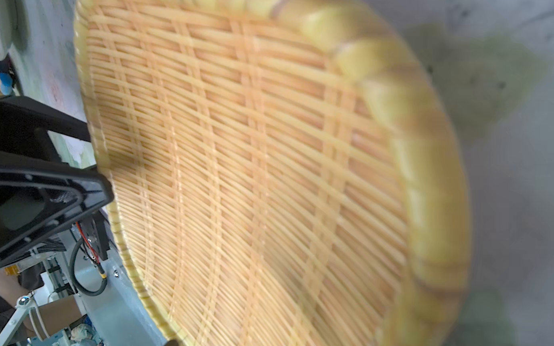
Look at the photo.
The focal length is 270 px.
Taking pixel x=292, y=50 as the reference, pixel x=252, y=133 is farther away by 2.4 centimetres.
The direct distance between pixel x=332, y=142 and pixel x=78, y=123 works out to 17.5 centimetres.
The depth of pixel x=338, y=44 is 5.8 centimetres.
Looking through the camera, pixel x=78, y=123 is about 17.5 centimetres away.
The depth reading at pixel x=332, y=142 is 7.1 centimetres.
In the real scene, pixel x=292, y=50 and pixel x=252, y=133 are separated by 3.1 centimetres, point to point.
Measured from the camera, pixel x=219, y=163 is 11.4 centimetres away.
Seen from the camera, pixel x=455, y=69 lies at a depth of 6.2 centimetres.
